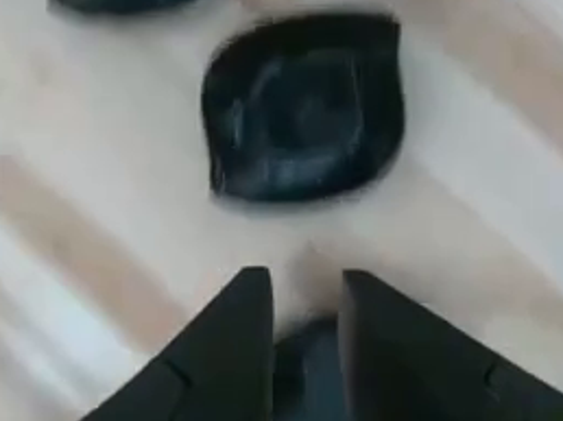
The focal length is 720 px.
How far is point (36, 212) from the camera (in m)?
0.39
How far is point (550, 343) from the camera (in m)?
0.32
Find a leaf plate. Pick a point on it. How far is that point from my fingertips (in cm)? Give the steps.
Where the fingertips would meet: pixel (308, 296), depth ≈ 10.9 cm
Leaf plate: pixel (302, 103), depth ≈ 31.0 cm
Forward = object depth − fingertip depth = 31.0 − 10.9 = 20.1 cm
Right of the fingertips ≈ 1.7 cm
Down from the fingertips ≈ -4.9 cm
Straight-line distance = √(forward² + right² + down²) = √(20.1² + 1.7² + (-4.9)²) = 20.8 cm
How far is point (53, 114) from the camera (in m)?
0.38
